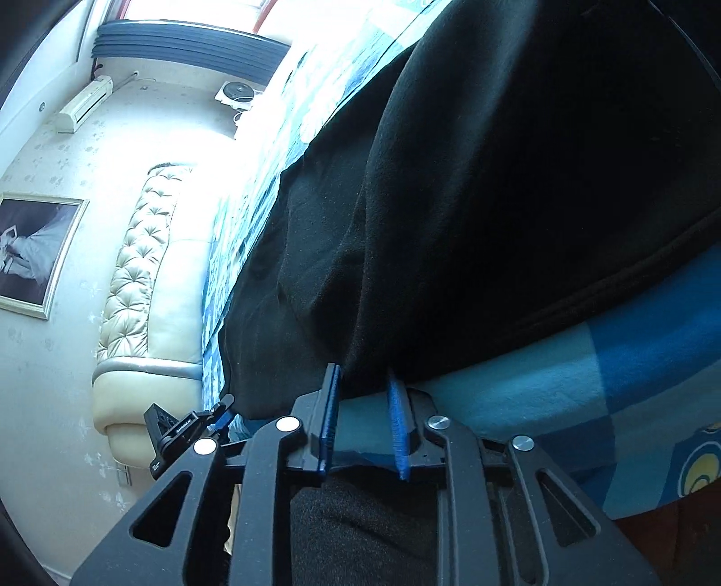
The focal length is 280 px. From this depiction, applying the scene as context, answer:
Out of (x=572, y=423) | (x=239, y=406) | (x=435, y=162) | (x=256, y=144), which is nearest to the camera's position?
(x=572, y=423)

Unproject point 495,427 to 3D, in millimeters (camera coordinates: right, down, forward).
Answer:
(50, 48, 89)

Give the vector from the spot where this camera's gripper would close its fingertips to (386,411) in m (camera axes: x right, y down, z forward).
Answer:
(0.010, 0.021, 0.009)

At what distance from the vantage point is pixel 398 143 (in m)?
0.095

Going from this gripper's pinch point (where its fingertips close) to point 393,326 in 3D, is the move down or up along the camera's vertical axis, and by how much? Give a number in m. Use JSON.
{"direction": "up", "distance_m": 0.027}

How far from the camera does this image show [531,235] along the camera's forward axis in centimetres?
8.1

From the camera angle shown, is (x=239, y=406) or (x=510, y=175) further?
(x=239, y=406)

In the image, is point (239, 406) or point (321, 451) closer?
point (321, 451)

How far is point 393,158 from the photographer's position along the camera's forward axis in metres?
0.097

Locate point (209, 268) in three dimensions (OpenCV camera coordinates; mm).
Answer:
(-728, -157, 1145)

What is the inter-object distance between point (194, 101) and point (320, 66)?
2729 millimetres

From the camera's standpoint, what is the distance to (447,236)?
3.49 inches

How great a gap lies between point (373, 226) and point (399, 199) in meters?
0.015

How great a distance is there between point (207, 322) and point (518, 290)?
107.7cm

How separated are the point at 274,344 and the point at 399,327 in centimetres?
16.7

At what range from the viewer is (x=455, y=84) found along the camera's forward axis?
0.077 meters

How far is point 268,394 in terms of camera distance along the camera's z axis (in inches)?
9.41

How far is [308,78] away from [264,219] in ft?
1.081

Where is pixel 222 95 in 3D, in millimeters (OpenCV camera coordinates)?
(-1352, -1961, 1807)

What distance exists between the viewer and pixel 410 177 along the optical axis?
0.096 meters

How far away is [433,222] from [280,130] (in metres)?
0.550

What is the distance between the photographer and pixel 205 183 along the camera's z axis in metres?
1.335

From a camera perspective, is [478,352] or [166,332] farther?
[166,332]

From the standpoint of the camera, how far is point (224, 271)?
765 mm

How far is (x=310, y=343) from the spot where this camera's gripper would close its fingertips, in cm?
6.7

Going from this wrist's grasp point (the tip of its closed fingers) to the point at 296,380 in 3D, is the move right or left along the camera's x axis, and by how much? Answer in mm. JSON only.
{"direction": "left", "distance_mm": 53}

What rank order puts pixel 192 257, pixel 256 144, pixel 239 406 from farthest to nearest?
pixel 192 257 → pixel 256 144 → pixel 239 406
